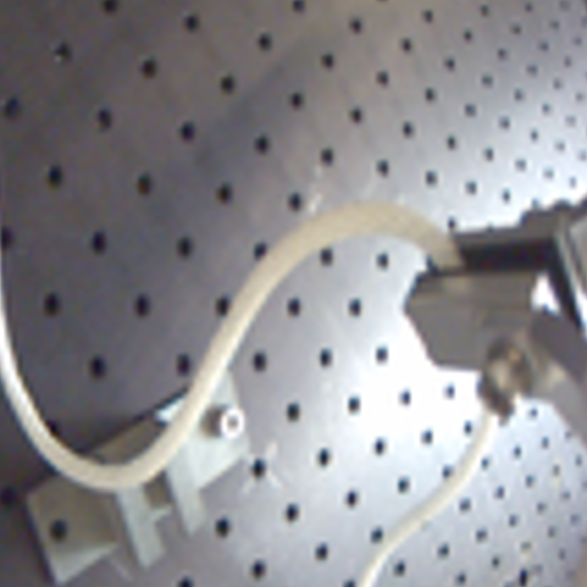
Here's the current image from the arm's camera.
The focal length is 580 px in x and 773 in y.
depth reading for the spot at column 395, row 440: 29.5 cm.
estimated 3D distance, the spot at column 58, row 263 to the spot at column 168, row 351: 5.2 cm.
the spot at column 395, row 440 → the spot at column 567, row 141 length: 23.0 cm.
nearest pick (the spot at column 357, row 113, the spot at column 168, row 351): The spot at column 168, row 351.
